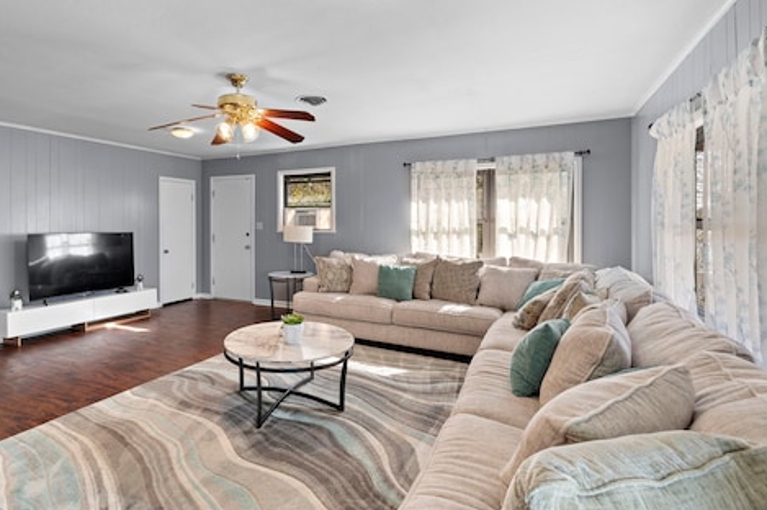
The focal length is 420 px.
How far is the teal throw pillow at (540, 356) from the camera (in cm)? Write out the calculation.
Edge pixels: (554, 319), (519, 397)
Actual size ≈ 41.2 cm
Size in pixels = √((554 − 519)² + (397 − 319)²) = 85 px
Depth = focal length × actual size / size in pixels = 420 × 41.2 / 85 = 203.6 cm
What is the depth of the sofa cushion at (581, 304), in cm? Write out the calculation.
Edge pixels: (562, 317), (599, 295)
Actual size ≈ 25.6 cm
Size in pixels = √((599 − 562)² + (317 − 295)²) = 43 px
Depth = focal length × actual size / size in pixels = 420 × 25.6 / 43 = 250.0 cm
